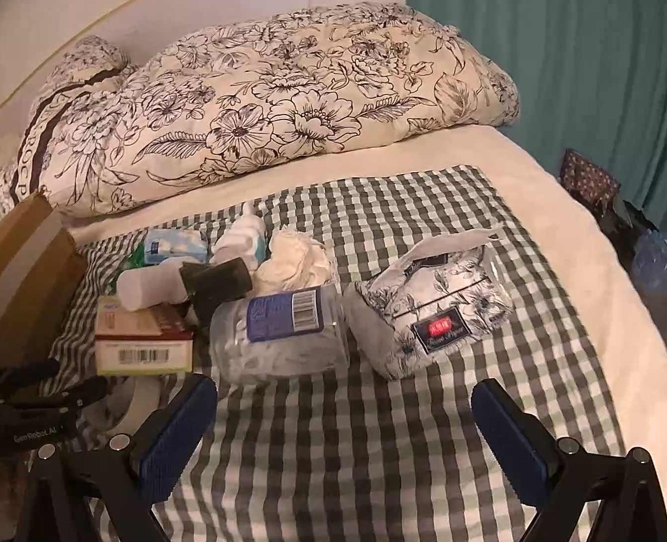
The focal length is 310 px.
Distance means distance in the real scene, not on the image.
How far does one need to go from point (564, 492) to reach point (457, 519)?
0.130m

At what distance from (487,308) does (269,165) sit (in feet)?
1.254

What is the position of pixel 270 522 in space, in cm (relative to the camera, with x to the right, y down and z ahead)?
(-4.1, 15.4, 13.9)

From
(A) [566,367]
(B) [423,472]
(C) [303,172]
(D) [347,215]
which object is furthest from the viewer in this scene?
(C) [303,172]

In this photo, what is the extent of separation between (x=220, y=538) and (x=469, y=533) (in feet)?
0.519

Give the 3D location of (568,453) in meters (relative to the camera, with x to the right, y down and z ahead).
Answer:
(0.061, 0.046, 0.051)

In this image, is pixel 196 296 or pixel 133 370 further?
pixel 196 296

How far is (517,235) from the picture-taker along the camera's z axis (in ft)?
0.869

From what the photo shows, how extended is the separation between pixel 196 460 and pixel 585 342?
1.016 ft

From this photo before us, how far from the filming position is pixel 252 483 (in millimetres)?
158

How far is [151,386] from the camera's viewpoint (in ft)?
0.705

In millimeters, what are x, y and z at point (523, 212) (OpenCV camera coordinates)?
(218, -71, 300)

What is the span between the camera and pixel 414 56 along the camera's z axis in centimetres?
44.3

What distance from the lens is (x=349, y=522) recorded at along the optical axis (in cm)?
13.7

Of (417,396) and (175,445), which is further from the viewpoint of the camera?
(417,396)

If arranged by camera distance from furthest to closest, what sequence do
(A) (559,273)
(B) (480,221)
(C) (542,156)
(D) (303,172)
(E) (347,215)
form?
(C) (542,156) > (D) (303,172) > (E) (347,215) > (B) (480,221) > (A) (559,273)

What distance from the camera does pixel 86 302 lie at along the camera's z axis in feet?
1.032

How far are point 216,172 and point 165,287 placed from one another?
0.275 m

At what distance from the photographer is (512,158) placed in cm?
40.2

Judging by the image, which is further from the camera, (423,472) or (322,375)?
(322,375)

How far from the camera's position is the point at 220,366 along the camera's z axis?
0.645 feet

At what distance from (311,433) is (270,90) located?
0.470 metres

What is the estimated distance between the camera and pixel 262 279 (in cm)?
24.9
